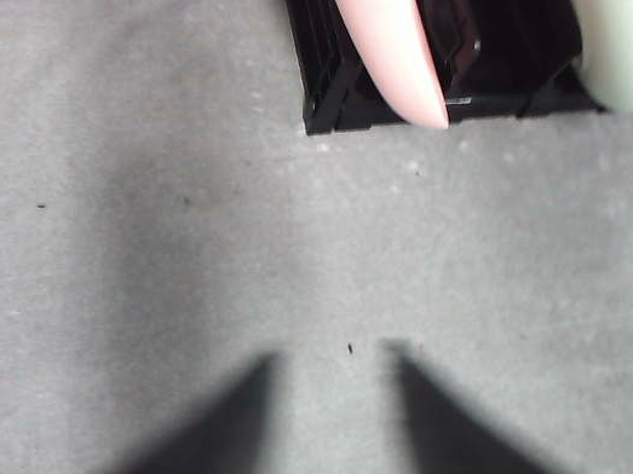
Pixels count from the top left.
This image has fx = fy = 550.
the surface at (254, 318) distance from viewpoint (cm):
30
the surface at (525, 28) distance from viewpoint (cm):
38
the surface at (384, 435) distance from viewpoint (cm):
30
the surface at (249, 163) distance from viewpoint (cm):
33
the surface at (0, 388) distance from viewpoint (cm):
27
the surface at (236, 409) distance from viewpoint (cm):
9
